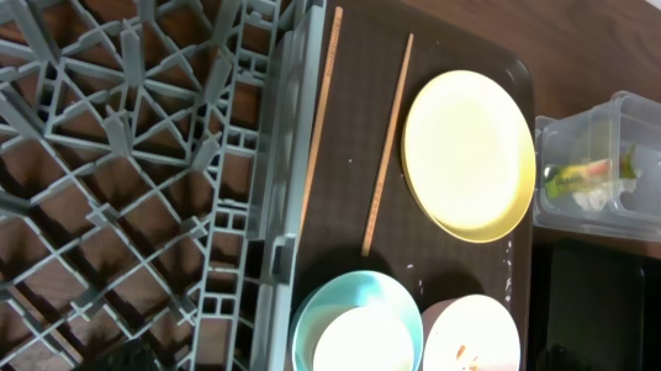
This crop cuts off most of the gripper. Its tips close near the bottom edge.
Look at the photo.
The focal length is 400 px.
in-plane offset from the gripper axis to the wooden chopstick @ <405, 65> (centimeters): right: 6.3, then up: 3.6
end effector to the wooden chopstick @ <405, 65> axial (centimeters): 37.2
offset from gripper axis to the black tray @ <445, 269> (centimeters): right: 10.8, then down: 15.8
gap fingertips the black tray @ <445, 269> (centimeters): 34.6
